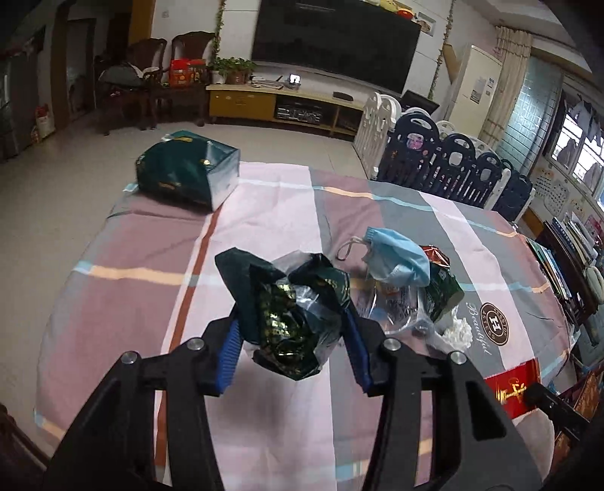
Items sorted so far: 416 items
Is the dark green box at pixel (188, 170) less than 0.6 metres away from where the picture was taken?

Yes.

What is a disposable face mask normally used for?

It is normally worn over the nose and mouth to limit the spread of germs and dust.

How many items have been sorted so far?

416 items

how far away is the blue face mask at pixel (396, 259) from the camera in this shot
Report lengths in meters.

~0.227 metres.

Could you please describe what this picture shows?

A black gripper is positioned at a crumpled dark green wrapper above a cloth-covered table holding assorted items, with a living room in the background.

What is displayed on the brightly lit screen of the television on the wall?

The television screen is not brightly lit; it is dark.

